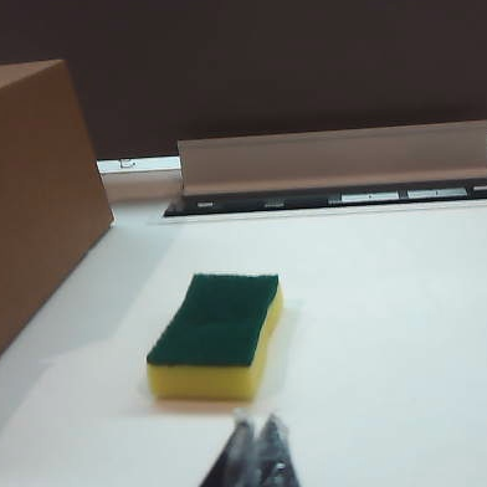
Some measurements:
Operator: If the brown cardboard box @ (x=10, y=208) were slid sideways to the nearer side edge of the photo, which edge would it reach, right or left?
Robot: left
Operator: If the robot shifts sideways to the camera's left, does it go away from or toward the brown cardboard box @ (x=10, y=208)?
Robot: toward
